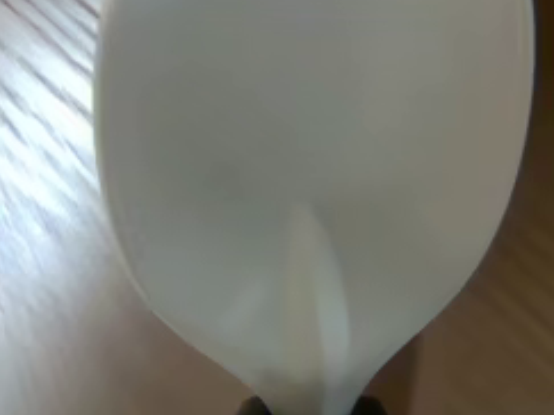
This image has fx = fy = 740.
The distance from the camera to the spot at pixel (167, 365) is 13.5 cm.
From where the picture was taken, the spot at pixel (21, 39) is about 10.6 cm away.
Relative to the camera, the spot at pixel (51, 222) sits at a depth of 12.1 cm.
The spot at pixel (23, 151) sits 11.5 cm from the camera.
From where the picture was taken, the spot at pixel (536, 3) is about 10.1 cm away.
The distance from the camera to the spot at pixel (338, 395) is 9.1 cm.
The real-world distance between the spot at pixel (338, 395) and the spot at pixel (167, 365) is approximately 5.2 cm.
